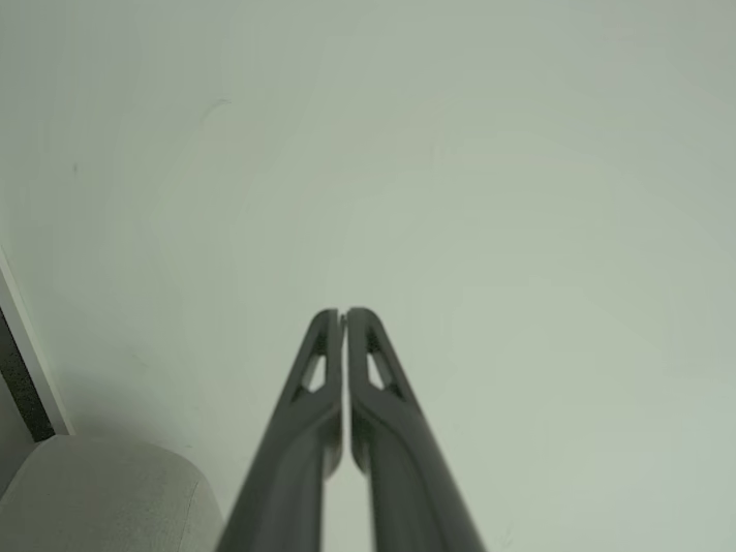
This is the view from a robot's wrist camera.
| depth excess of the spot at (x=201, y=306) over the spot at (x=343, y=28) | 165 millimetres |
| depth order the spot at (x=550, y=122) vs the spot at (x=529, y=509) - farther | the spot at (x=529, y=509) |
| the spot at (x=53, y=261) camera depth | 633 millimetres |
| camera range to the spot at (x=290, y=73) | 536 millimetres |
